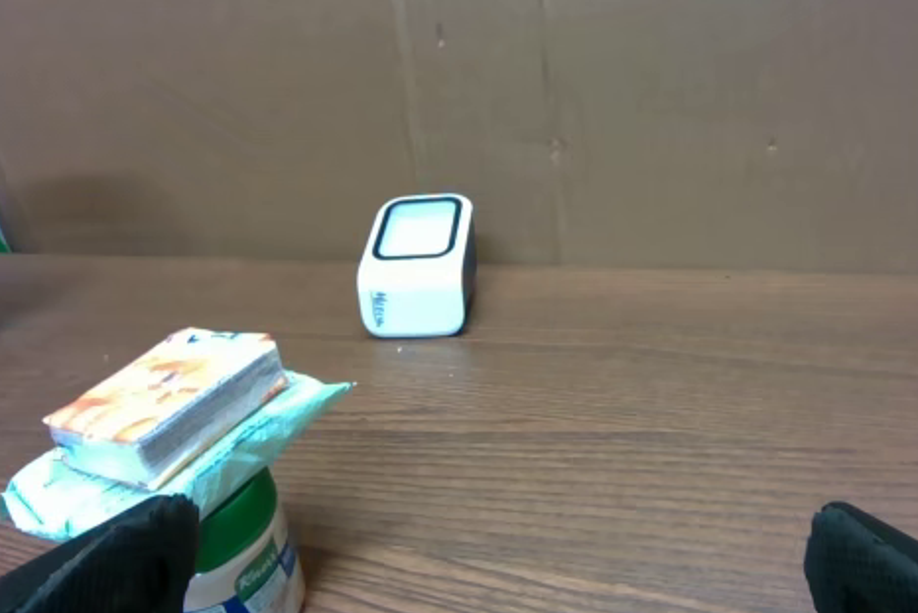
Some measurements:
What's the approach-axis offset to the teal packet seen at (x=58, y=499) from the fingertips?
=> about 108 mm
Sideways distance, fingertips to the teal packet seen at (x=58, y=499)?
=> left by 165 mm
